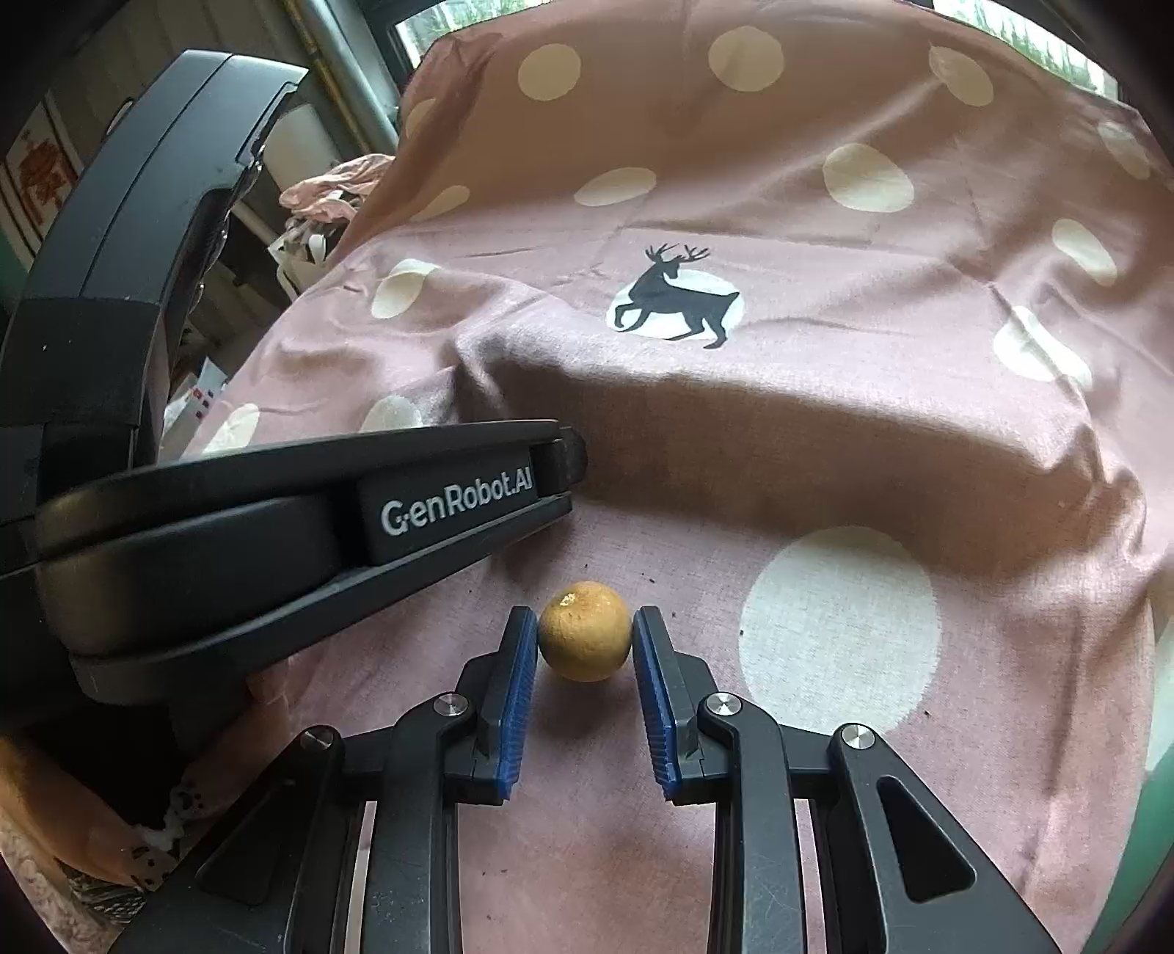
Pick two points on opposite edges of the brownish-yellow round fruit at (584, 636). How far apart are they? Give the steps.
True size ≈ 2.7 cm
Opposite edges: (584, 582), (584, 681)
Size in pixels = 681 − 582 = 99 px
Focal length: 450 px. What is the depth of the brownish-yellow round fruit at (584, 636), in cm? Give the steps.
Depth = focal length × true size / size in pixels = 450 × 2.7 / 99 = 12.3 cm
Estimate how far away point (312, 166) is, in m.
0.638
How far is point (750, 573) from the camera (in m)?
0.135
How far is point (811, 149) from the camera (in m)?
0.220
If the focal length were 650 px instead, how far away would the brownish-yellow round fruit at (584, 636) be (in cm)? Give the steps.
Depth = focal length × true size / size in pixels = 650 × 2.7 / 99 = 17.7 cm
